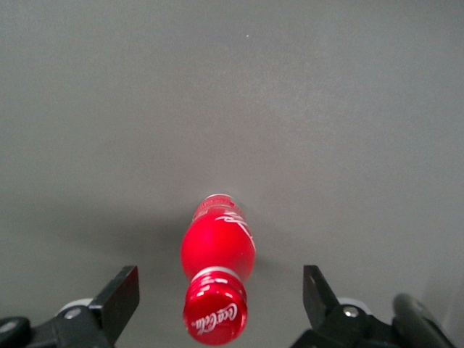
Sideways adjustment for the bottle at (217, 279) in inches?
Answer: Right by 0.1 inches
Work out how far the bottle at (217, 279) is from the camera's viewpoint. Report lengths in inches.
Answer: About 4.6 inches
